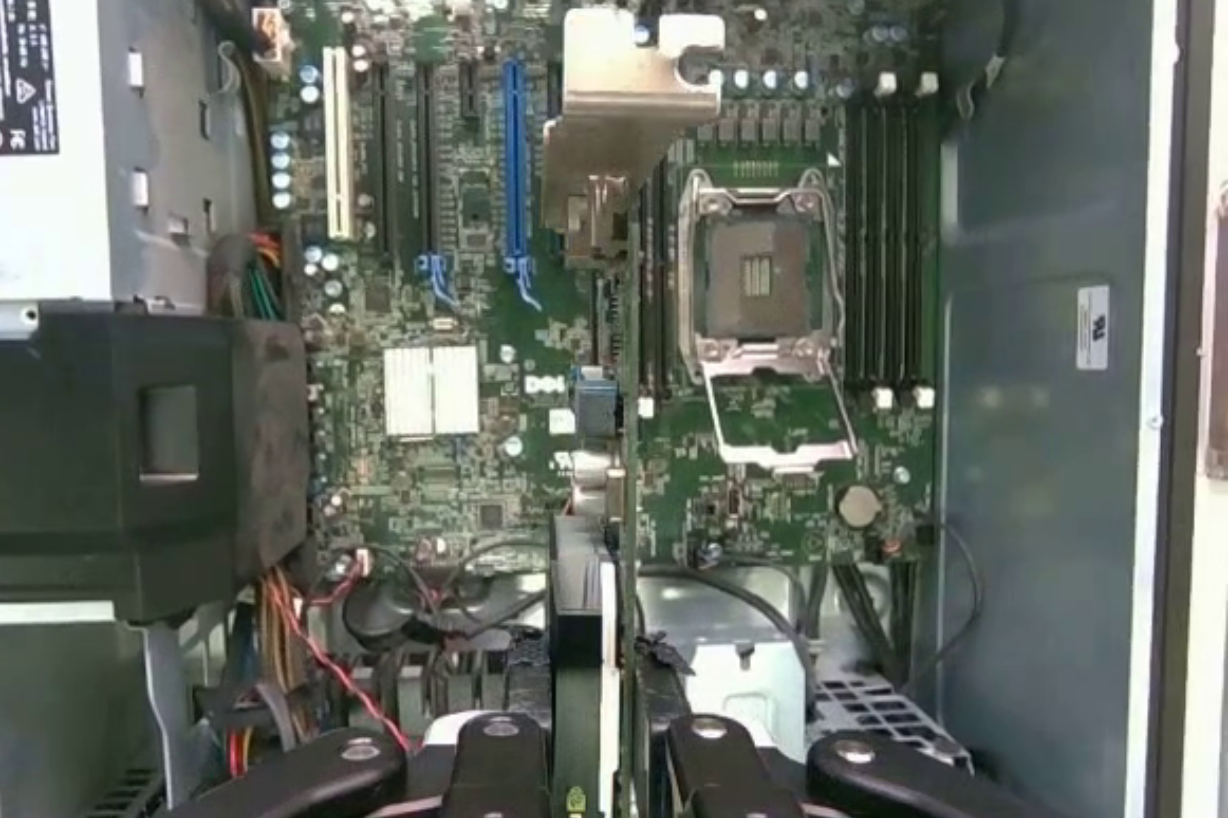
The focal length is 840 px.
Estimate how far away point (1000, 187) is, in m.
0.360
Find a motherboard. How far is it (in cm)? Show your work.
Position in the image: (474, 345)
Endpoints: (286, 243), (935, 243)
Size in the image = 935 − 286 = 649 px
Actual size ≈ 31.1 cm
Distance from the camera = focal length × actual size / size in the image = 840 × 31.1 / 649 = 40.3 cm
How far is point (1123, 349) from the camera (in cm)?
27.8
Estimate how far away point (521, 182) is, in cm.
39.2
